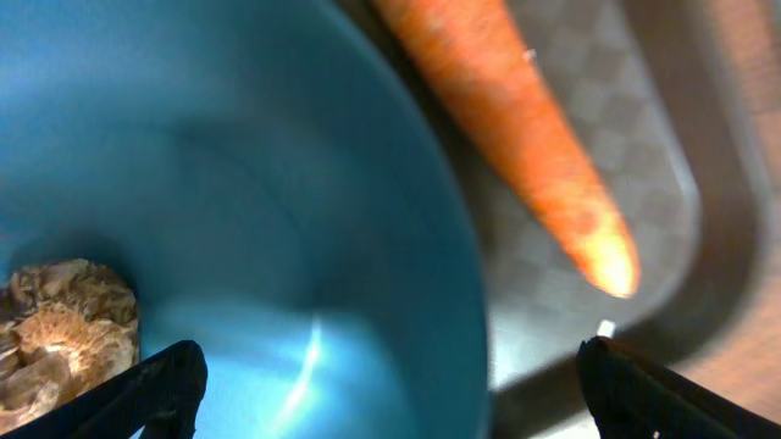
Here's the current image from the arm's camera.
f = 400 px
How far do I need to slide sideways to line up with the carrot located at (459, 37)? Tell me briefly.
=> Roughly 18 mm right.
Along the viewing direction, how far away is the carrot? Tell me briefly.
=> The camera is 102 mm from the carrot.
Based on the wrist camera, what up or down move of the end effector aligns it with the carrot? Tell me briefly.
=> About 70 mm up.
